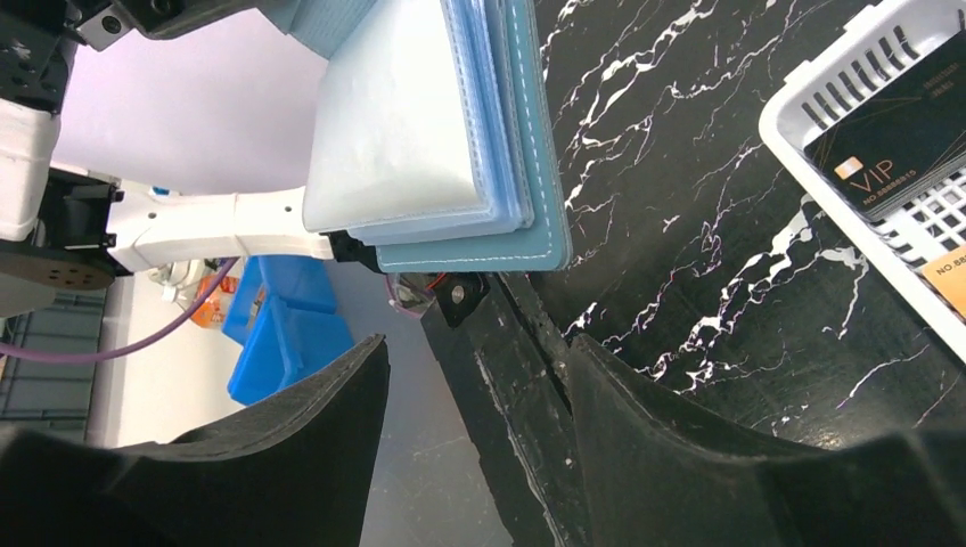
<question>If the black VIP card seen at [890, 150] were removed, would the number of items to the left of the gripper, from the camera's view, go down?</question>
<answer>no</answer>
<question>If you stood in front of the camera looking at it, would the black VIP card seen at [890, 150] be on your left?</question>
<answer>yes</answer>
